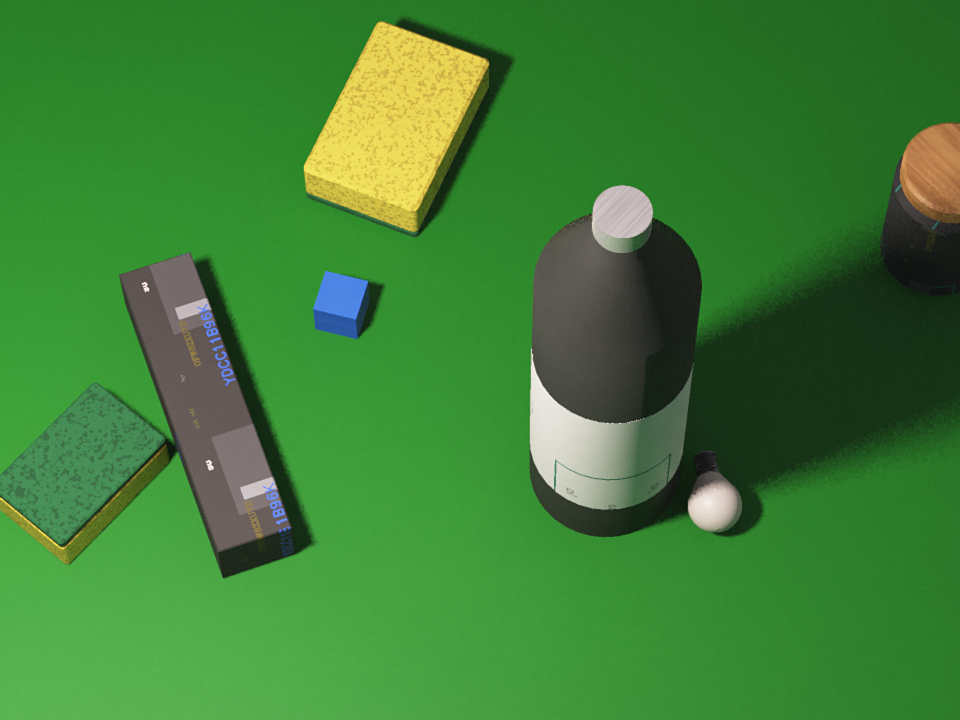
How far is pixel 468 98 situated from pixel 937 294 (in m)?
0.305

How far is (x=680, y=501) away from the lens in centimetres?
194.9

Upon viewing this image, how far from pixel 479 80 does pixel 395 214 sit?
0.100m

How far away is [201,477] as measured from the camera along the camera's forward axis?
75.32 inches

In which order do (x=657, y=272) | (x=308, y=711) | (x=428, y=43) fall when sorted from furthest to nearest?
(x=428, y=43)
(x=308, y=711)
(x=657, y=272)

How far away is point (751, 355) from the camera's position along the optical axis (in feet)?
6.530

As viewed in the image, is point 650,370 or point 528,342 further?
point 528,342

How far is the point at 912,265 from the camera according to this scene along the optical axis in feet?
6.489

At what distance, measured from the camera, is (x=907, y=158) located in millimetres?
1929

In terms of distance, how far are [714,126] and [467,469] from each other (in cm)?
27.5

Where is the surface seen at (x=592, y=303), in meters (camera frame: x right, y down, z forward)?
(0.057, -0.029, 1.714)

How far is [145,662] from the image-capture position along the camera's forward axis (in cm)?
190.7

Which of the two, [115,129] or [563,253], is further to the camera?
[115,129]

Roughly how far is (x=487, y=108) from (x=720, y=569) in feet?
1.097

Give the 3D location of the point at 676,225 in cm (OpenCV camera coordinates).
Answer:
(11.9, -8.1, 202.9)

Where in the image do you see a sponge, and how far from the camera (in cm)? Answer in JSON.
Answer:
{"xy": [81, 472], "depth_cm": 192.4}

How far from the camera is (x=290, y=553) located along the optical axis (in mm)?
1931

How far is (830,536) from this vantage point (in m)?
1.939

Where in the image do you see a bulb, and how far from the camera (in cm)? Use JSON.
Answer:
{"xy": [713, 496], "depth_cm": 191.7}
